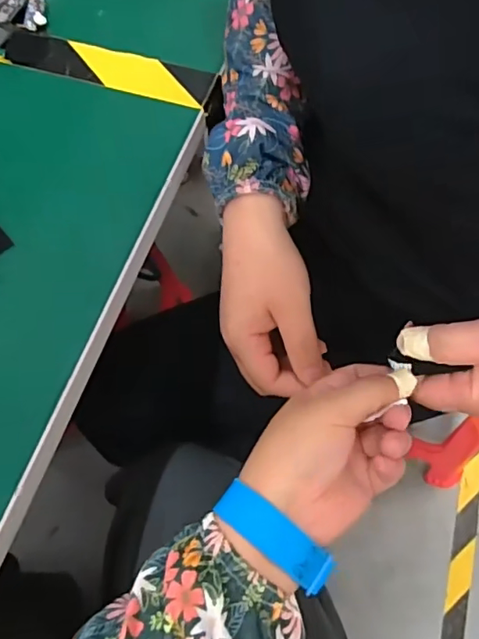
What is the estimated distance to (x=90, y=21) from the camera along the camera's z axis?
439 millimetres

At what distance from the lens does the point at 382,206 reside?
31.4cm

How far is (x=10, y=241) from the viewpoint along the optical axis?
1.170ft

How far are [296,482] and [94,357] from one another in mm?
144

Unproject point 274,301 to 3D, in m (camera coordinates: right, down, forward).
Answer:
(0.023, -0.012, 0.336)

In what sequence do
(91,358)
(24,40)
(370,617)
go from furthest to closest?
(370,617) > (24,40) > (91,358)

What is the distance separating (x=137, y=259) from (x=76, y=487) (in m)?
0.804

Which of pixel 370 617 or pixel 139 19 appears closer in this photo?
pixel 139 19

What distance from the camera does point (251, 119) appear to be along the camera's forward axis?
0.346 metres

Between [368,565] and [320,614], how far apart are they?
55.4 centimetres

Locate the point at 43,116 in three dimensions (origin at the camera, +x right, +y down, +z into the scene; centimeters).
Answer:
(-14.5, -15.2, 39.9)

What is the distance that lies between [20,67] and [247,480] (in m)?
0.356

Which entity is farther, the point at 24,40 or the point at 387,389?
the point at 24,40

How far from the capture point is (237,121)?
0.351 m

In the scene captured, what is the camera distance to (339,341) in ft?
1.229

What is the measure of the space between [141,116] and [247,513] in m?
0.290

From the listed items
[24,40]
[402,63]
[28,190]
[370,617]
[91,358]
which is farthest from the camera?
[370,617]

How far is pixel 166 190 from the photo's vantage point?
1.193 ft

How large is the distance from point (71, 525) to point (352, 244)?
2.932ft

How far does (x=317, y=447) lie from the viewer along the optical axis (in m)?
0.278

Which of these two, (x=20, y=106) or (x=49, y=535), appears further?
(x=49, y=535)

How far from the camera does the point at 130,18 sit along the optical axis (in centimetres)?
44.8

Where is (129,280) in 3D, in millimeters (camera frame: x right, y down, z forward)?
(-71, -26, 351)
